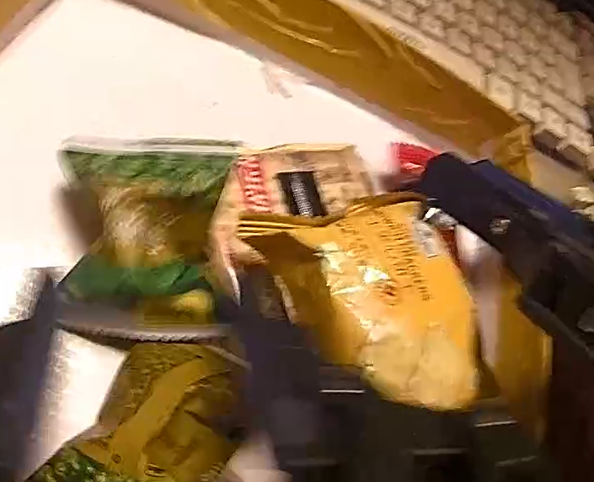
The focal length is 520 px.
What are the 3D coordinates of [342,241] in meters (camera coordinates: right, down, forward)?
(0.012, 0.000, 0.136)

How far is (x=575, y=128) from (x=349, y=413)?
10.89 inches

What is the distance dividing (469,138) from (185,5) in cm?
14.6

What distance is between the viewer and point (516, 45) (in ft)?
0.94

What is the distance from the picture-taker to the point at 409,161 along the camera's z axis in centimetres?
22.3

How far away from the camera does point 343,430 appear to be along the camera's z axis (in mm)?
89

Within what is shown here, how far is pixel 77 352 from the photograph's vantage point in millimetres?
139

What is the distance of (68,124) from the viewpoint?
0.17 meters

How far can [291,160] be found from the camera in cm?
18.1

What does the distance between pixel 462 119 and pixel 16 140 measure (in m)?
0.19

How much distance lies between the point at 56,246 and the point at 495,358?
0.17m

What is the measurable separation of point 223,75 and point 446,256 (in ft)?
0.40

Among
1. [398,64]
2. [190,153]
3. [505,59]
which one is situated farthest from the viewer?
[505,59]

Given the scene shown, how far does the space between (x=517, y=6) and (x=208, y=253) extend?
28.3 cm

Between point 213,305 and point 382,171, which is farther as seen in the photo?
point 382,171

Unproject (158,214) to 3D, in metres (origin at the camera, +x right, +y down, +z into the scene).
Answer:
(-0.036, -0.007, 0.131)

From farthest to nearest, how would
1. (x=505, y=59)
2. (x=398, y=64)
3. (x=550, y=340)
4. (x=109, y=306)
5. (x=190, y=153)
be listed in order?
(x=505, y=59)
(x=398, y=64)
(x=550, y=340)
(x=190, y=153)
(x=109, y=306)

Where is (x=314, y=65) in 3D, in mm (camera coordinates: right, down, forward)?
(10, -77, 223)

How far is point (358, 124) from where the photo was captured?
9.07 inches

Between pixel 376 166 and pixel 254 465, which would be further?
pixel 376 166

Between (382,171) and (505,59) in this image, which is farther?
(505,59)

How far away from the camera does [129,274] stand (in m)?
0.12

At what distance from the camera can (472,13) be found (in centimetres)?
28.3
